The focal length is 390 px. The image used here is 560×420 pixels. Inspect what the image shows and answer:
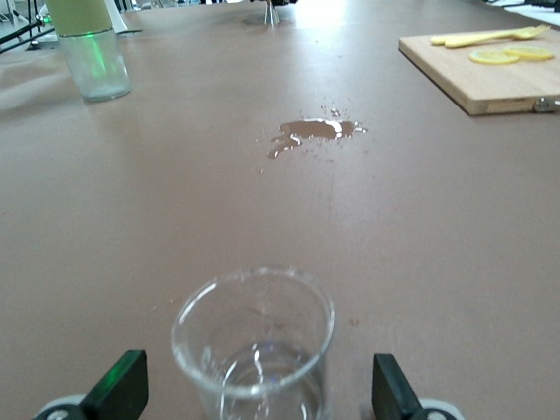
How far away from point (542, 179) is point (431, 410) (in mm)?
236

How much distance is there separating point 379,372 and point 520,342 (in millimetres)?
76

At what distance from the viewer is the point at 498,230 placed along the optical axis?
0.754ft

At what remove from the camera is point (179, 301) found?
0.676 feet

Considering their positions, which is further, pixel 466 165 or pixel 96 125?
pixel 96 125

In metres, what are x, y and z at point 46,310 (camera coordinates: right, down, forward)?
(-0.127, 0.054, 0.209)

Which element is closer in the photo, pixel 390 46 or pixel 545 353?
pixel 545 353

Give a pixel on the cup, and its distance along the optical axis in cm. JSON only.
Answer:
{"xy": [256, 373], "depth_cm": 16.5}

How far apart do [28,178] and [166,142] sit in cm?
12.6

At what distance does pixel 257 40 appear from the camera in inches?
32.16

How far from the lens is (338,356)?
0.17 m

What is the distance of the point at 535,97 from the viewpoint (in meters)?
0.37

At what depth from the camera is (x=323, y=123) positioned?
1.302 feet

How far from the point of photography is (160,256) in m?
0.24

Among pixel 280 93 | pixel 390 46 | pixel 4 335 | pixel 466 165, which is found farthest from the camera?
pixel 390 46

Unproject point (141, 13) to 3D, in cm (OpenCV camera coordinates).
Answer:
(-51.3, -72.9, 145.0)

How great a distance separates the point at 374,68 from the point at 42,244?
0.48 meters

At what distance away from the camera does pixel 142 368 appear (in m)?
0.14
